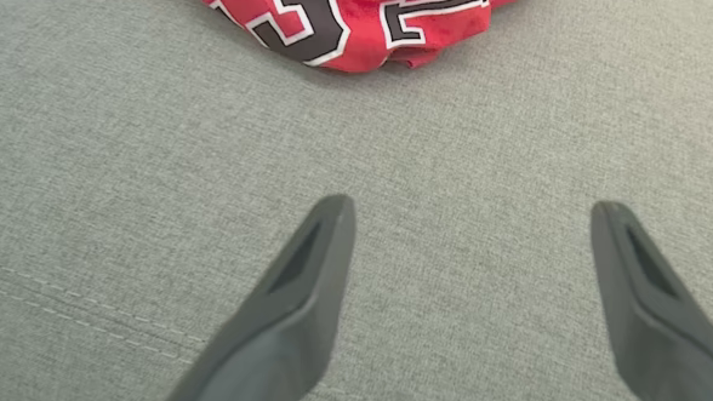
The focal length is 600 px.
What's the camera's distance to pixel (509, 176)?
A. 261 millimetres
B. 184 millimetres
A.
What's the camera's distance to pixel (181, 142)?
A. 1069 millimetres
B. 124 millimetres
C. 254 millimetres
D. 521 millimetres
C.
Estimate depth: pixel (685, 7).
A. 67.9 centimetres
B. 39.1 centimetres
B.
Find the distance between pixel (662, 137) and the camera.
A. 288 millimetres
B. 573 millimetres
A.
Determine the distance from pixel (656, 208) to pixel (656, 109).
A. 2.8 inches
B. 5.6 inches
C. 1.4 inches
A.
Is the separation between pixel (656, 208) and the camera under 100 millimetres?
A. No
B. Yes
A.
